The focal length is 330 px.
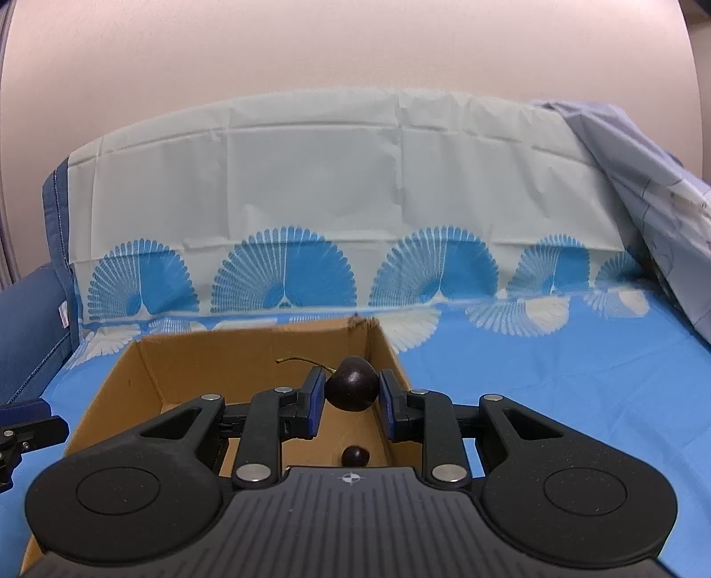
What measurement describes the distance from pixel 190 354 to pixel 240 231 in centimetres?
29.4

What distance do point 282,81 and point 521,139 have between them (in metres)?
0.550

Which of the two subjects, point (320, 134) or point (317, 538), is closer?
point (317, 538)

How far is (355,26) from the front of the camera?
1.962 feet

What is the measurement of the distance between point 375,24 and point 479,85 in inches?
11.93

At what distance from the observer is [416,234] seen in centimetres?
61.6

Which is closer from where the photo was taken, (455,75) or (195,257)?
(195,257)

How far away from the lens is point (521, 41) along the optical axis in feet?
2.066

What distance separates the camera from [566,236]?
0.646 metres

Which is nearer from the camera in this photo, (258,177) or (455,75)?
(258,177)

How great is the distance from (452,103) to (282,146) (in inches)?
13.84

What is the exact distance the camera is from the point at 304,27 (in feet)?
1.923

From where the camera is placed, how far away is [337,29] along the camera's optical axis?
597mm

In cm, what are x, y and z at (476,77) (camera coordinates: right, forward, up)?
(31.4, 66.8, 56.3)

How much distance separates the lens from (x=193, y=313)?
597mm

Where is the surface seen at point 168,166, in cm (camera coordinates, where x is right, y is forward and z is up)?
(-35.4, 53.0, 25.4)

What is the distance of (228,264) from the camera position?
0.581 m

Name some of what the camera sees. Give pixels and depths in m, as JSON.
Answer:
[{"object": "stemmed dark cherry", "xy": [350, 391], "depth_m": 0.128}]
